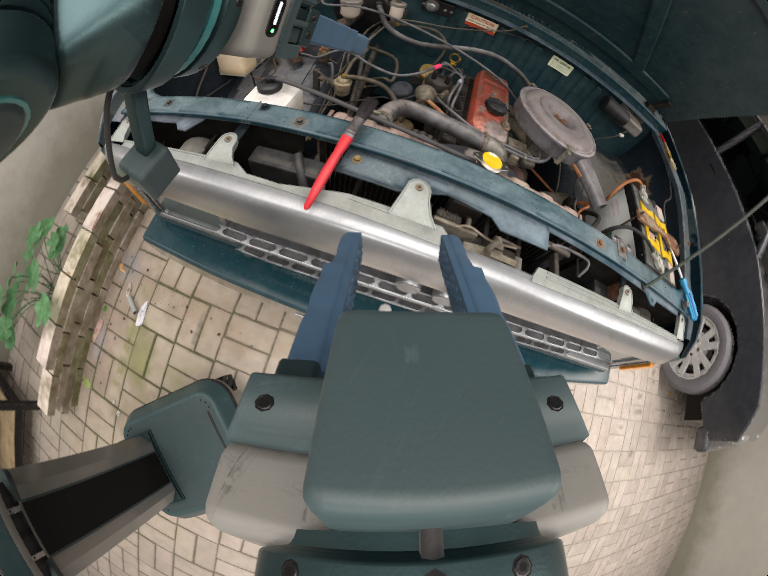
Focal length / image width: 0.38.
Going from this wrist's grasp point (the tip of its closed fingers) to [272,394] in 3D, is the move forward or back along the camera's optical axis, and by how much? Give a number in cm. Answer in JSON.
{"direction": "back", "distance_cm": 10.7}

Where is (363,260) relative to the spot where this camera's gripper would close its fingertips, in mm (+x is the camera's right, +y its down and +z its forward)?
(-40, -16, 259)

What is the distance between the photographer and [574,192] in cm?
78.6

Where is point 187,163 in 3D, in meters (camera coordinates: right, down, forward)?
(-0.319, -0.202, 0.363)

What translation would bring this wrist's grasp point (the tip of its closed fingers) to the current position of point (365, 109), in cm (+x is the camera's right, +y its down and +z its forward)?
(-3.8, -24.5, 21.2)

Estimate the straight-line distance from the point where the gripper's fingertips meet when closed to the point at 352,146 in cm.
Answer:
29.9

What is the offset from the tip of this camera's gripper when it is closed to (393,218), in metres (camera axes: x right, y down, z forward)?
(0.003, -0.071, 0.224)

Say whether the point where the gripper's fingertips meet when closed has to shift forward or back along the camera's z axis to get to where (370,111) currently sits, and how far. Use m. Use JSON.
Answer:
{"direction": "forward", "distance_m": 0.212}

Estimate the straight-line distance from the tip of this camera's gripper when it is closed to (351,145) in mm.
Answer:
299

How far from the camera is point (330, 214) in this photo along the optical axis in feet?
1.244

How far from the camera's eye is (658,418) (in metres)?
1.398

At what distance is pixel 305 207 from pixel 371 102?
19.7 cm

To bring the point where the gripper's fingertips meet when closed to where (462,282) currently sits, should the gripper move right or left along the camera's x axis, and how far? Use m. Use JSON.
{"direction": "right", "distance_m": 0.023}

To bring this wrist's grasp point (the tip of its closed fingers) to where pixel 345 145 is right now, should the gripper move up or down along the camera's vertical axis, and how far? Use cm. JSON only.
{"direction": "up", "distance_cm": 17.8}

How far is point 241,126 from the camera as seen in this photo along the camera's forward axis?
0.400m

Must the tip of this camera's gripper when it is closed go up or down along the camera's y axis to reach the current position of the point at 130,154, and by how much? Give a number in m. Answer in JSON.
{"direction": "up", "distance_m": 0.041}

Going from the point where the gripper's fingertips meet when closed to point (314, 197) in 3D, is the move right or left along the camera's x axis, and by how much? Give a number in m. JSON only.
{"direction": "left", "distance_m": 0.104}

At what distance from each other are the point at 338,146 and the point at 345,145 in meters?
0.010

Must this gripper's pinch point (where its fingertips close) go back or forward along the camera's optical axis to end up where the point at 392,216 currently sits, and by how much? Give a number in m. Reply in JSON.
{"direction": "forward", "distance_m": 0.226}
